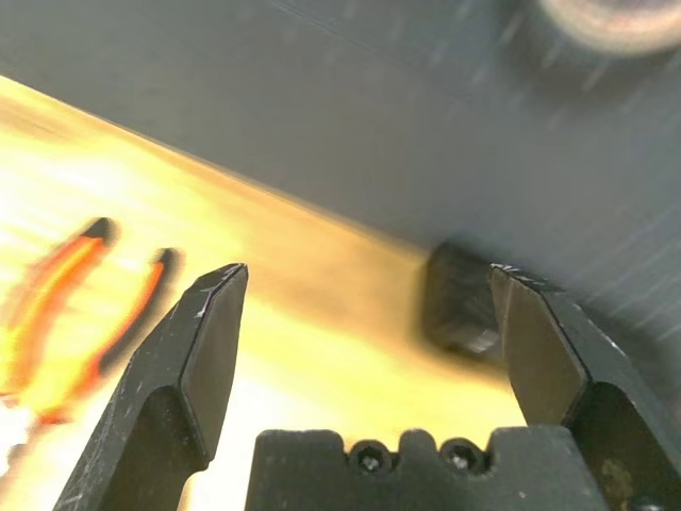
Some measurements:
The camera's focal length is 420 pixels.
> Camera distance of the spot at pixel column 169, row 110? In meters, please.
Approx. 0.270 m
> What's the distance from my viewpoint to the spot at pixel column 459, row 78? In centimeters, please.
Approx. 21.8 cm
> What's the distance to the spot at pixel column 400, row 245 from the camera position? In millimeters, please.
Approx. 308 mm
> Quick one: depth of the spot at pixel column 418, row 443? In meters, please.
Approx. 0.062 m
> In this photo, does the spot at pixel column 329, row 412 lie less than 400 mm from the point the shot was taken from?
Yes
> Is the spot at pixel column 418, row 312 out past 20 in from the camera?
No
